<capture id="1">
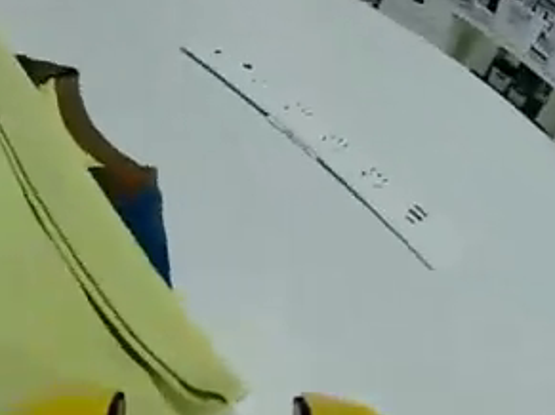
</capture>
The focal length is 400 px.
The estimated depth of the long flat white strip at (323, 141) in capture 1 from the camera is 12.4 inches.
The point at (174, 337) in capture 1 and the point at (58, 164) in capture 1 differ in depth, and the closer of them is the point at (174, 337) in capture 1.
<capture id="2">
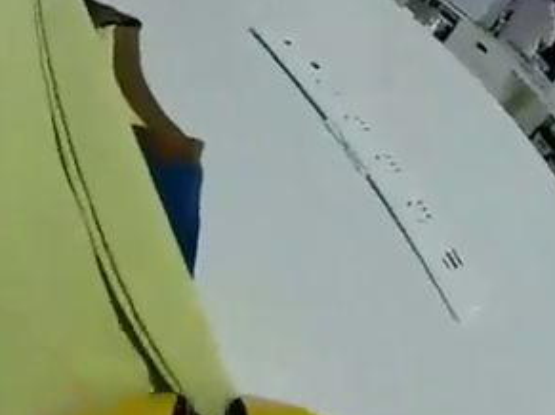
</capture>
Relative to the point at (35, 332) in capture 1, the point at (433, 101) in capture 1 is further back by 14.5 inches.
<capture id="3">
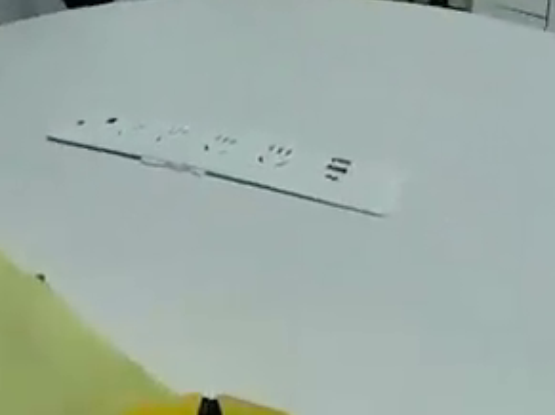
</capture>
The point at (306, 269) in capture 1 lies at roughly 8.6 inches from the camera.
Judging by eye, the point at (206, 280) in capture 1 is 7.4 inches from the camera.
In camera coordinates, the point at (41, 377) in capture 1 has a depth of 4.7 inches.
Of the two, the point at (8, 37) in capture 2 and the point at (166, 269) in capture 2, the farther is the point at (8, 37) in capture 2.
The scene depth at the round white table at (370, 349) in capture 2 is 7.3 inches.
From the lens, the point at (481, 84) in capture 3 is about 15.0 inches away.
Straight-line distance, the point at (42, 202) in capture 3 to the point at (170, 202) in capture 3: 3.8 inches.
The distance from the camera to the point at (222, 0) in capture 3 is 30.5 inches.
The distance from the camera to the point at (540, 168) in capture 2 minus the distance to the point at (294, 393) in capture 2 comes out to 18.9 inches.
